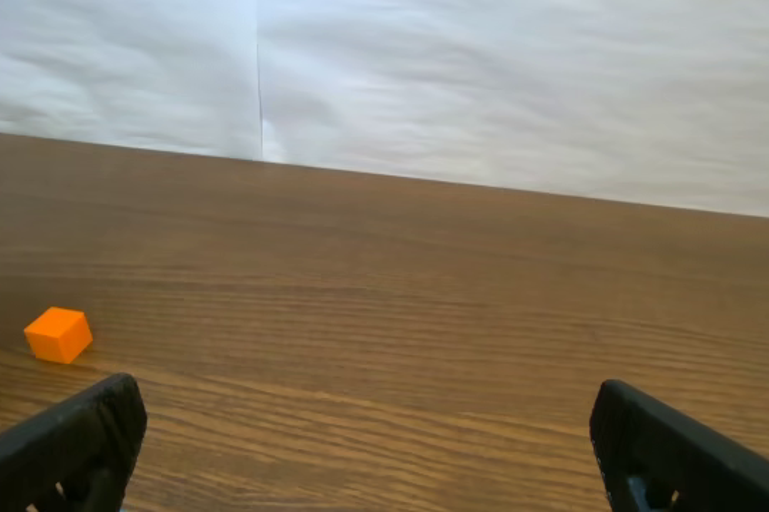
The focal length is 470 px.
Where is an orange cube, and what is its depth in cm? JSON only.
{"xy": [57, 337], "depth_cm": 30.8}
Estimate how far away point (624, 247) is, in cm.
50.0
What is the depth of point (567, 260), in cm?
47.4
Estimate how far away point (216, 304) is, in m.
0.383
